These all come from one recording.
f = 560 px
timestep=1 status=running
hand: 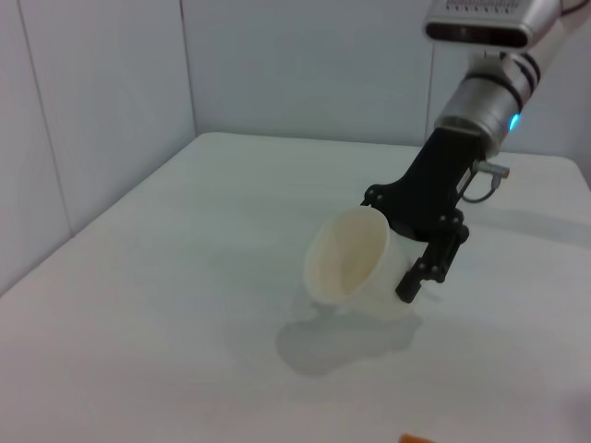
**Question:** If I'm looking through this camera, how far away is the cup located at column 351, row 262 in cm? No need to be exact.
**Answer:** 44 cm

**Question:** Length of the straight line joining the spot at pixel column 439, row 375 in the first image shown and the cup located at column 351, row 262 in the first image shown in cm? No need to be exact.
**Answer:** 11 cm

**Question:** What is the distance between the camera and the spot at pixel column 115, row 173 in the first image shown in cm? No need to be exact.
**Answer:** 71 cm

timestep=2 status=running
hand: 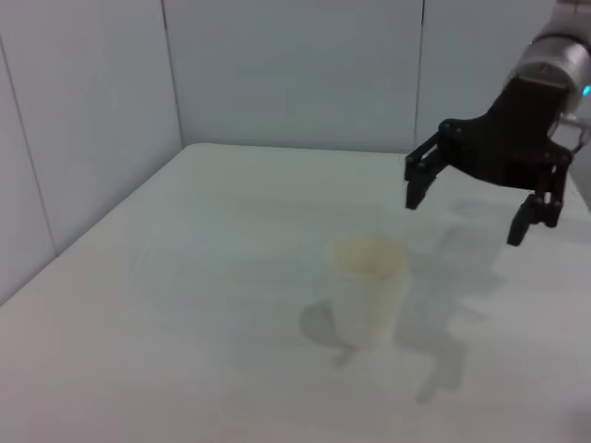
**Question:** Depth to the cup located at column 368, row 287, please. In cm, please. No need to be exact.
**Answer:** 43 cm

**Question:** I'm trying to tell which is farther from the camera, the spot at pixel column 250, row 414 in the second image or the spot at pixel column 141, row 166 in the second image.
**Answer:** The spot at pixel column 141, row 166 in the second image

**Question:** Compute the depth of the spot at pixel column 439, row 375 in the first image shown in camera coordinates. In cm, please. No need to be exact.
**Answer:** 44 cm

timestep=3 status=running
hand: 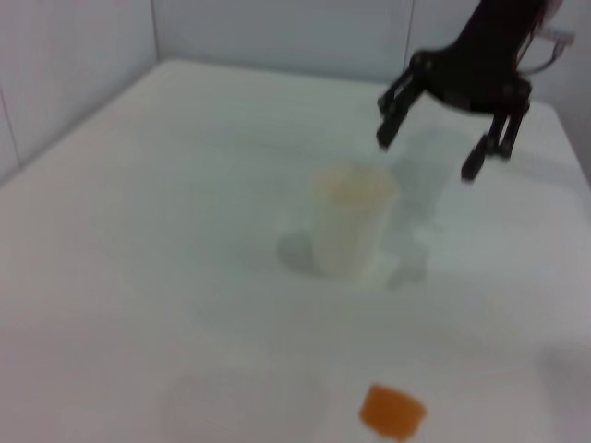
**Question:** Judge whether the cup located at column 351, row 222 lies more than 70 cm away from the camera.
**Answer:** No

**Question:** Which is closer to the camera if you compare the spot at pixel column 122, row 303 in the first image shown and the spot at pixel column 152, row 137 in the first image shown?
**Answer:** The spot at pixel column 122, row 303 in the first image shown

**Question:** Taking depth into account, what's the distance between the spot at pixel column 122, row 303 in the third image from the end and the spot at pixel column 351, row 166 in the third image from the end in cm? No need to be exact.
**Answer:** 41 cm

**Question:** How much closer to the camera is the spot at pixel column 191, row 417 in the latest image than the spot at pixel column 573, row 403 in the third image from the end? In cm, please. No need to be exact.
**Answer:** 7 cm

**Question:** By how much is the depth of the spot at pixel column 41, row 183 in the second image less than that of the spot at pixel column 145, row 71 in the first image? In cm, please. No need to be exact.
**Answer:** 17 cm

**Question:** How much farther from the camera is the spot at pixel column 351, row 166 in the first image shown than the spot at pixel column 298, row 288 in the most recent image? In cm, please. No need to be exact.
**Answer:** 36 cm

